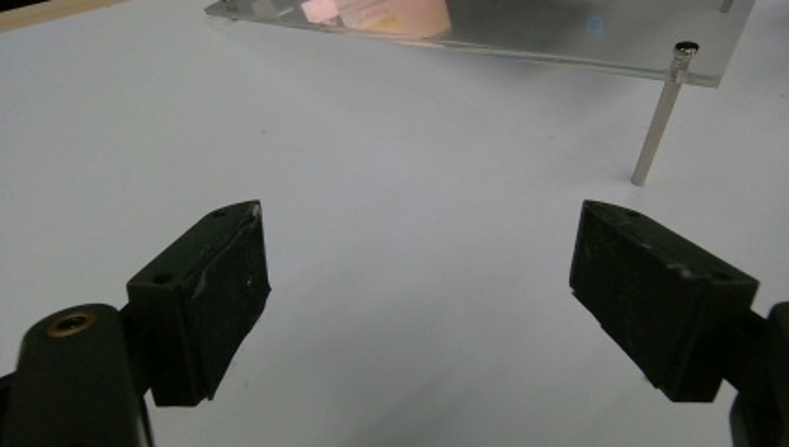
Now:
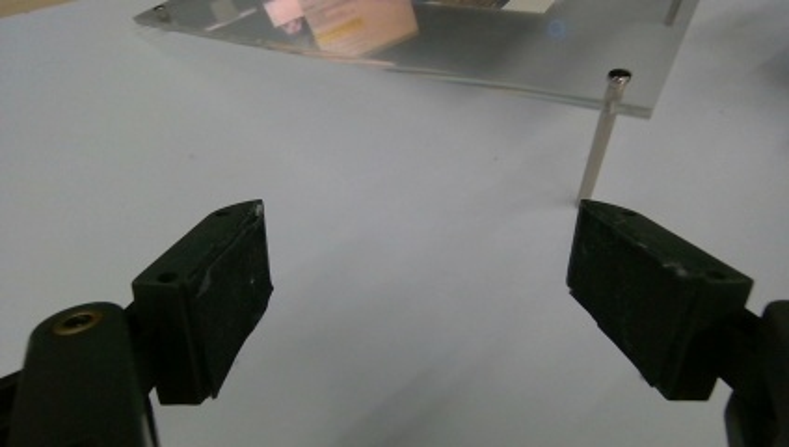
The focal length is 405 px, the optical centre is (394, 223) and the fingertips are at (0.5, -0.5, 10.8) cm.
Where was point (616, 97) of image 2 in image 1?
[682, 68]
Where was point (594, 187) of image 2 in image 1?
[652, 163]
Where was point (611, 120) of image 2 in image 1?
[675, 91]
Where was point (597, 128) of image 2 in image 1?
[660, 101]
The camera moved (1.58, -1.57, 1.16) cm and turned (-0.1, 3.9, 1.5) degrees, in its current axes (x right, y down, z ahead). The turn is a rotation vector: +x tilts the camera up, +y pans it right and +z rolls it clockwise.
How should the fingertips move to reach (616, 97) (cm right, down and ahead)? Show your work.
Match in image 1: (682, 68)
Lens distortion: small
With the camera's turn undone = (682, 68) rotated by (0.1, -3.9, -1.5) degrees = (639, 67)
Parallax in y = 67 - 97 = -30 px
Pixels from centre = 67 - 223 = -156 px
Depth = (focal length × move down - pixels from centre × move ahead) / parallax = (405 × (-1.57) - (-156) × 1.16) / (-30) = (-635.85 - (-180.96)) / (-30) = -454.89 / (-30) = 15.2 cm
Right of the camera = (x - centre x) × depth / focal length = (616 - 394) × 15.2 / 405 = 8.3 cm
Down from the camera = (y - centre y) × depth / focal length = (97 - 223) × 15.2 / 405 = -4.7 cm
Offset = (right, down, depth) - fingertips = (8.3, -4.7, 15.2) - (0.5, -0.5, 10.8) = (7.8, -4.2, 4.4) cm
Between the fingers? no
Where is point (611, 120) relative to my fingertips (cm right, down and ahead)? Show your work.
Match in image 1: (675, 91)
Lens distortion: small
With the camera's turn undone = (675, 91) rotated by (0.1, -3.9, -1.5) degrees = (633, 89)
Parallax in y = 89 - 120 = -31 px
Pixels from centre = 89 - 223 = -134 px
Depth = (focal length × move down - pixels from centre × move ahead) / parallax = (405 × (-1.57) - (-134) × 1.16) / (-31) = (-635.85 - (-155.44)) / (-31) = -480.41 / (-31) = 15.5 cm
Right of the camera = (x - centre x) × depth / focal length = (611 - 394) × 15.5 / 405 = 8.3 cm
Down from the camera = (y - centre y) × depth / focal length = (120 - 223) × 15.5 / 405 = -3.9 cm
Offset = (right, down, depth) - fingertips = (8.3, -3.9, 15.5) - (0.5, -0.5, 10.8) = (7.8, -3.4, 4.7) cm
Between the fingers? no
